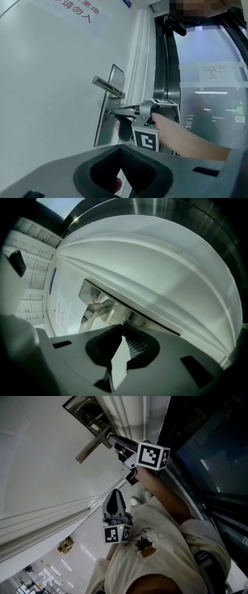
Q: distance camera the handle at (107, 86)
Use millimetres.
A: Approx. 229 millimeters.
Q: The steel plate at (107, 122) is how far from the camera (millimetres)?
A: Approx. 295 millimeters.
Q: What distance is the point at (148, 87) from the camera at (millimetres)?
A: Approx. 527 millimeters.
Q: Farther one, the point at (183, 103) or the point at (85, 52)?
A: The point at (183, 103).
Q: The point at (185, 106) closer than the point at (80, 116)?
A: No.
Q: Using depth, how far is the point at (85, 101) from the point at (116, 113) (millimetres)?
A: Approx. 107 millimeters.
